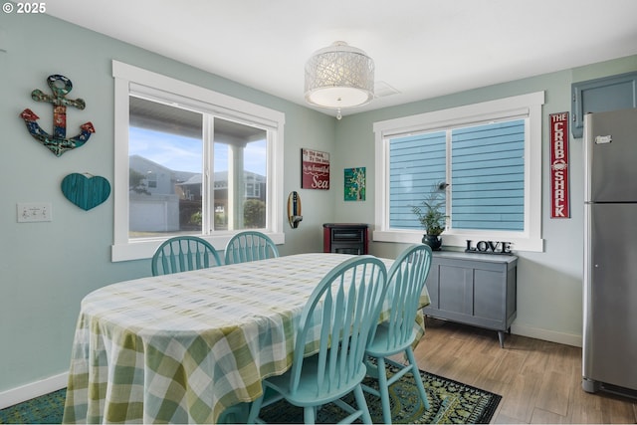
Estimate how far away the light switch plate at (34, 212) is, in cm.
208.4
